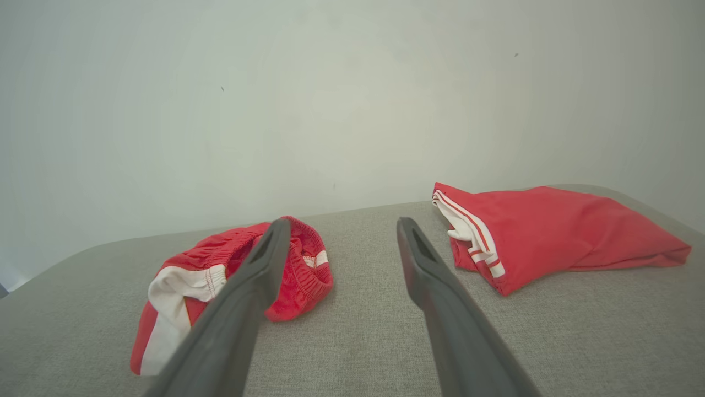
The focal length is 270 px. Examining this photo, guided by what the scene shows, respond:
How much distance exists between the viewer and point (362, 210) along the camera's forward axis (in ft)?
1.512

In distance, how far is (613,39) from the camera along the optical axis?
1.460 ft

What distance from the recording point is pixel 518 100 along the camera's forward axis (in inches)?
19.82

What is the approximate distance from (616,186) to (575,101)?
20.9cm

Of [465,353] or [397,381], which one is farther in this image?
[397,381]

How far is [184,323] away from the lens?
204 mm

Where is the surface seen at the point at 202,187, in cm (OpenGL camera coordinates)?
(-36.4, 7.5, -64.1)

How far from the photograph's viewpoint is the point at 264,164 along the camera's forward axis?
1.981 ft

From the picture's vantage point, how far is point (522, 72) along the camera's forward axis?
48.4 cm

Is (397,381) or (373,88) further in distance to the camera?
(373,88)

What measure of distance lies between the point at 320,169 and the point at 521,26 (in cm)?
45.1

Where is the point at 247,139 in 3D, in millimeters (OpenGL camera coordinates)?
(-235, 172, -584)

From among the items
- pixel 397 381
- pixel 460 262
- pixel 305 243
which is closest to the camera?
pixel 397 381

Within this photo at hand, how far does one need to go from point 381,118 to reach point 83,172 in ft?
2.491

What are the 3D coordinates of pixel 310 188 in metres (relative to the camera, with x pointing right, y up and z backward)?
(-0.100, 0.069, -0.619)

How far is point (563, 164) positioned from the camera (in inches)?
21.37

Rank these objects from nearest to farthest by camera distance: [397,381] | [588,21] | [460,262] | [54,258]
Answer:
[397,381] < [460,262] < [588,21] < [54,258]

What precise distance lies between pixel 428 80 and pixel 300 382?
52.4 centimetres

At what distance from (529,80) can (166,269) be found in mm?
621

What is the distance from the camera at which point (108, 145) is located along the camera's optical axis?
0.621 m

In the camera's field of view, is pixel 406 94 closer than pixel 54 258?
Yes

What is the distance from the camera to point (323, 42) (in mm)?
498

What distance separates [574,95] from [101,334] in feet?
2.628
